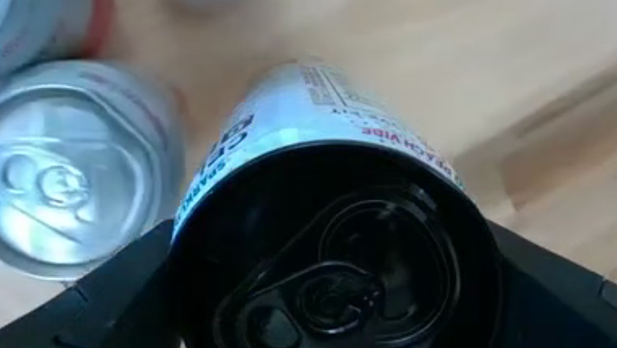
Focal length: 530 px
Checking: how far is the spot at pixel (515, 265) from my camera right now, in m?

Close to 0.084 m.

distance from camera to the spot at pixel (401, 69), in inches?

About 10.8 in from the camera.

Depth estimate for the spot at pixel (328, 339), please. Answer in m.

The depth is 0.085 m.

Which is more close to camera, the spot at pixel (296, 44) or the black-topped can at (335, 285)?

The black-topped can at (335, 285).

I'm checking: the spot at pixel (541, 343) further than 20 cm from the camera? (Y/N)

N

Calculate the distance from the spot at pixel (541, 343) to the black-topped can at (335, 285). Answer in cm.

My estimate is 3.0 cm.

